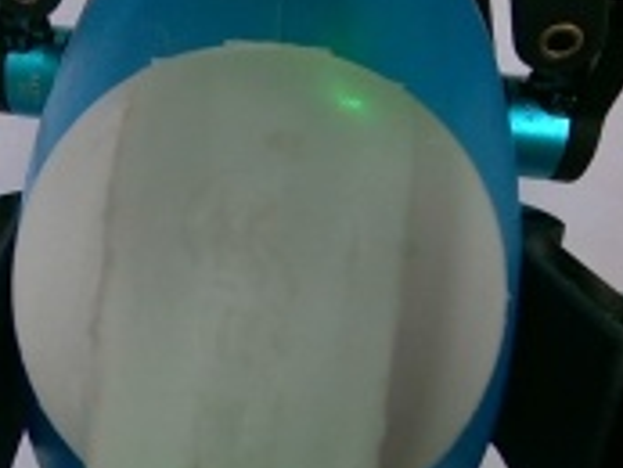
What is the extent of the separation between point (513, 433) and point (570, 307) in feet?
0.07

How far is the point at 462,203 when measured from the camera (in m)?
0.07

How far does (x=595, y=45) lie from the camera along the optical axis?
11.1 centimetres

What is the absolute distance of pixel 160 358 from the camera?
6.5 cm

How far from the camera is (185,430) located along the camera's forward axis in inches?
2.53

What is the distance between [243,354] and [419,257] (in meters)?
0.02

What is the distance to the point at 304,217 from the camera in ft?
0.22

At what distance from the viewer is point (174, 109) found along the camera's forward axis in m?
0.07

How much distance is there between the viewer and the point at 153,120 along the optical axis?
6.6 centimetres

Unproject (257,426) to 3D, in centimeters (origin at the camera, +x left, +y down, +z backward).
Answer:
(0.5, 1.6, -6.5)

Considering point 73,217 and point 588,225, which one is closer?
point 73,217

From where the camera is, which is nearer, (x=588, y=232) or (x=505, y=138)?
(x=505, y=138)

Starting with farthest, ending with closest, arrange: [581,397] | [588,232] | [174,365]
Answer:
1. [588,232]
2. [581,397]
3. [174,365]

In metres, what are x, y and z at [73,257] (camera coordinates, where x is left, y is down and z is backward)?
(0.022, 0.002, -0.071)

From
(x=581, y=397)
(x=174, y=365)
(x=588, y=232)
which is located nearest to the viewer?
(x=174, y=365)

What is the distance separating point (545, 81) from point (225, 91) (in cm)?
7.0

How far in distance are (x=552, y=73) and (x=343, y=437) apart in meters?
0.07

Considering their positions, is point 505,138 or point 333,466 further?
point 505,138

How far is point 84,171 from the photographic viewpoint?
0.232ft

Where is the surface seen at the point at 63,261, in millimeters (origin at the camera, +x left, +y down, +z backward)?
(24, 3, -72)

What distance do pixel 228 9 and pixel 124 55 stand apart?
12 millimetres

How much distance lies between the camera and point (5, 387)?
0.09m
